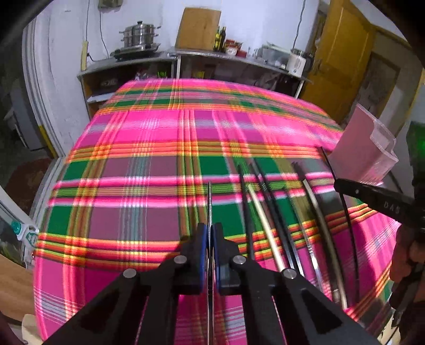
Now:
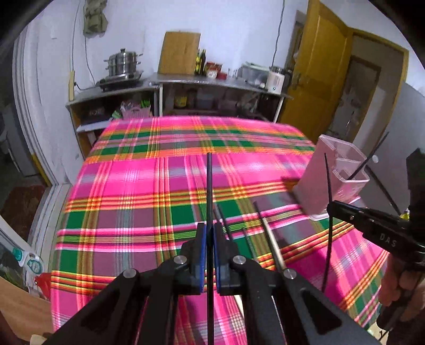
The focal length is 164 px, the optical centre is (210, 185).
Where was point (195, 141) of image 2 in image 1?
[223, 100]
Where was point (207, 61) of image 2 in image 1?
[227, 38]
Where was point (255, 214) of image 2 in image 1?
[295, 175]
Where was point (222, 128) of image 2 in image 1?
[249, 93]
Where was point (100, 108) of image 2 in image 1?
[113, 79]
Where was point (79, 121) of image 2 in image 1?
[90, 91]
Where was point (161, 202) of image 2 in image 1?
[186, 150]
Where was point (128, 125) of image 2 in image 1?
[146, 84]
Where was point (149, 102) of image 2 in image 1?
[166, 73]
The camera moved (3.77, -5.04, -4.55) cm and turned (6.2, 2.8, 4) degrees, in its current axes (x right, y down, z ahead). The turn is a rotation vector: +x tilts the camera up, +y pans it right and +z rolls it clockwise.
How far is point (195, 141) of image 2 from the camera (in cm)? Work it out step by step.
Match in image 1: (223, 100)
Lens distortion: too large to triangulate
Estimated depth ≈ 41.6 cm
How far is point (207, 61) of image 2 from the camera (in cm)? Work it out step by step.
Match in image 1: (227, 38)
Lens distortion: too large to triangulate
Estimated depth ≈ 120.8 cm
